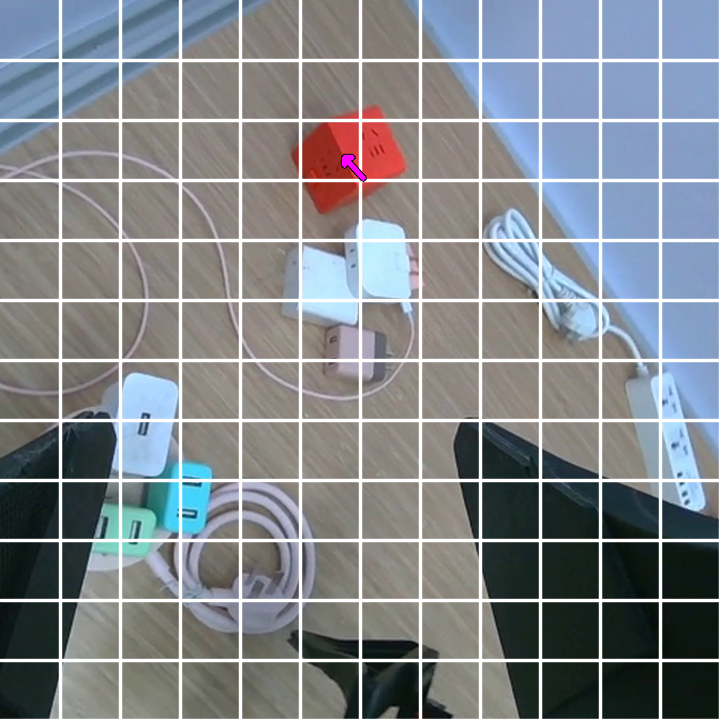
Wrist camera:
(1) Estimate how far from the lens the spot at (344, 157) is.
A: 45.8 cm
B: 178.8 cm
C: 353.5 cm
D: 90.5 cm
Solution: A: 45.8 cm
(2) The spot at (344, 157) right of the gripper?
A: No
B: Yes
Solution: B: Yes
